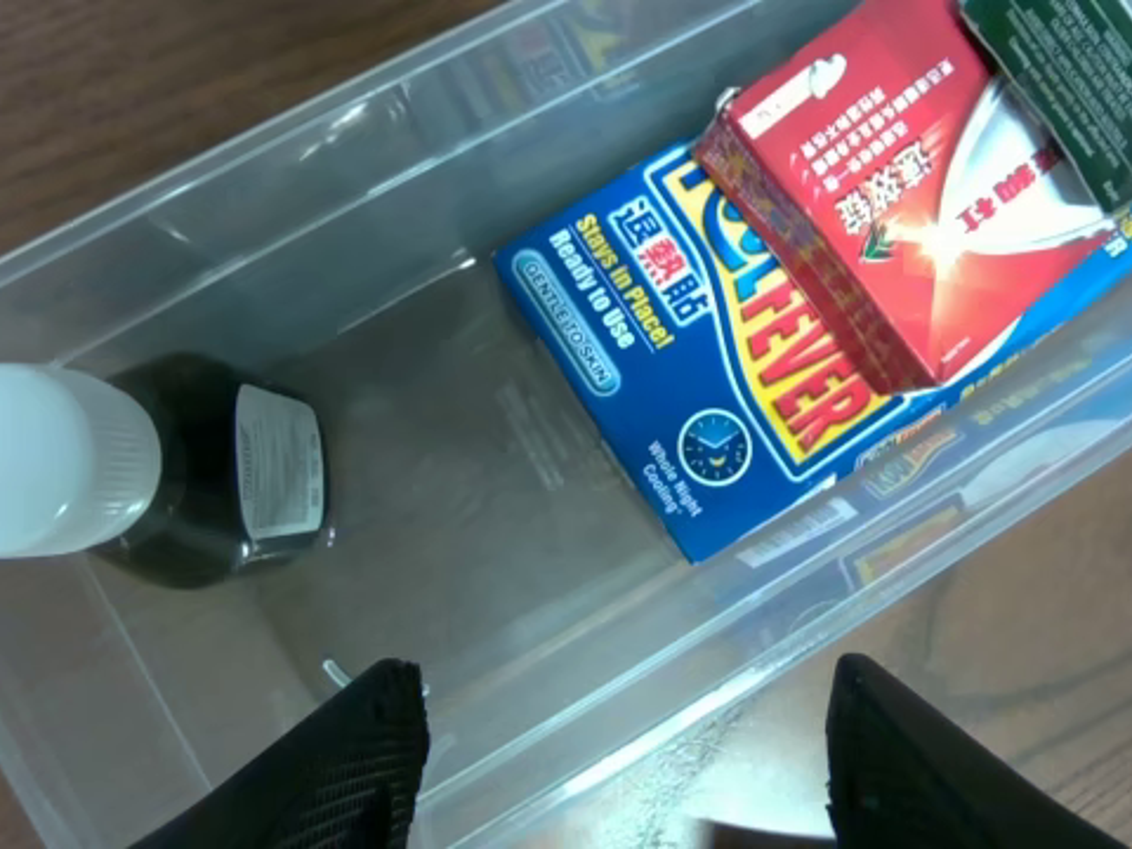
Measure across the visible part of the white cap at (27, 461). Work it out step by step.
Actual size ≈ 2.8 cm
Endpoints: (27, 366), (27, 555)
Size in the image = 555 − 366 = 189 px
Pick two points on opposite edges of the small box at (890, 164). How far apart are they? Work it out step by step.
Actual size ≈ 8.5 cm
Endpoints: (803, 50), (1011, 324)
Size in the image = √((1011 − 803)² + (324 − 50)²) = 344 px
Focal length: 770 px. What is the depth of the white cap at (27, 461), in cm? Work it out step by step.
Distance from the camera = focal length × actual size ÷ size in the image = 770 × 2.8 ÷ 189 = 11.4 cm
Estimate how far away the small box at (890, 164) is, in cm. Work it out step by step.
Distance from the camera = focal length × actual size ÷ size in the image = 770 × 8.5 ÷ 344 = 19.0 cm
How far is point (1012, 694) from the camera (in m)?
0.243
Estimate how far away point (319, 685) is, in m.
0.224
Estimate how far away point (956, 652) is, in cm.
24.3
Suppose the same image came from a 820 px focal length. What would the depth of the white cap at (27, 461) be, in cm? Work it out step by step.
Distance from the camera = focal length × actual size ÷ size in the image = 820 × 2.8 ÷ 189 = 12.1 cm
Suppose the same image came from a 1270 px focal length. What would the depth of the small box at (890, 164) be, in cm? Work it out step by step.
Distance from the camera = focal length × actual size ÷ size in the image = 1270 × 8.5 ÷ 344 = 31.4 cm
